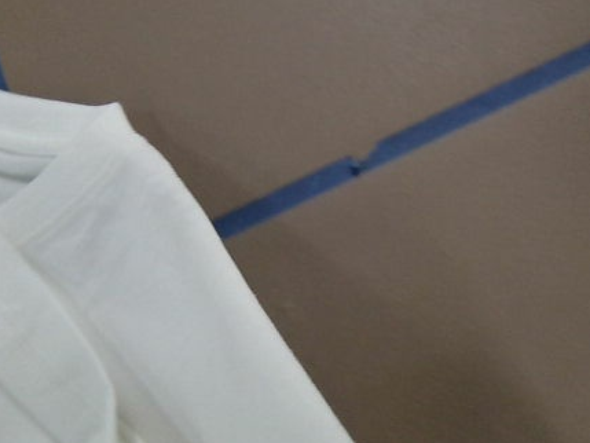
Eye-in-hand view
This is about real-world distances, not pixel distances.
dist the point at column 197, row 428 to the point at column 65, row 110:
5.5 inches
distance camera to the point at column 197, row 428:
9.0 inches
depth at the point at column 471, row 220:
9.2 inches
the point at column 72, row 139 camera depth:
10.4 inches
